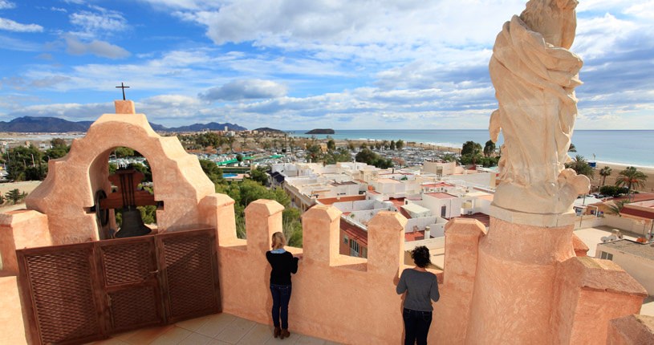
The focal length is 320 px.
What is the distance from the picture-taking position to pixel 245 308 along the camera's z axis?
5.32 meters

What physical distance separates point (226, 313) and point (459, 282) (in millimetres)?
3796

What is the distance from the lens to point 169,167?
481cm

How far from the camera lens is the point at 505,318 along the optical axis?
3355 mm

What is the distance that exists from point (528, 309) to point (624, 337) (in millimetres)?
1139

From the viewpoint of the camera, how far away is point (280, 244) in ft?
15.0

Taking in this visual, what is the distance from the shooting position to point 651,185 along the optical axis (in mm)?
58688

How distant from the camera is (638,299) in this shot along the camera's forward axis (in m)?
2.67

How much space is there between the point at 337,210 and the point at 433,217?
65.1 ft

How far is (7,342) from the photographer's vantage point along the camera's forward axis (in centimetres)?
427

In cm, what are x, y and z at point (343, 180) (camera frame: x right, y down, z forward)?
(210, 105, 4016)

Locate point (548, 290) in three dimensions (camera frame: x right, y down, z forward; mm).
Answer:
(2199, 1167, 3201)

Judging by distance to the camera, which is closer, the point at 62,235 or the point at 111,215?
the point at 62,235

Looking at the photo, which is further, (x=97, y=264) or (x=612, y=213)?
(x=612, y=213)

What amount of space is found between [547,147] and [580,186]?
48cm

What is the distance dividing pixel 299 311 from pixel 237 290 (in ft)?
3.71

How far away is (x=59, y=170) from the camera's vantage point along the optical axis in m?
4.63

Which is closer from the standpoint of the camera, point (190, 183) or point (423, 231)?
point (190, 183)

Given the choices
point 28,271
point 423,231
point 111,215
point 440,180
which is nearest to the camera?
point 28,271

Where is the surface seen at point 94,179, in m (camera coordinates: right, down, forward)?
(-3.66, 0.11, 5.07)

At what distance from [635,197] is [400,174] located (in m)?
26.8

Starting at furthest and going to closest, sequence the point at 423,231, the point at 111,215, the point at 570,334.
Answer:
the point at 423,231 → the point at 111,215 → the point at 570,334

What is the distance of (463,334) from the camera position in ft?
13.1
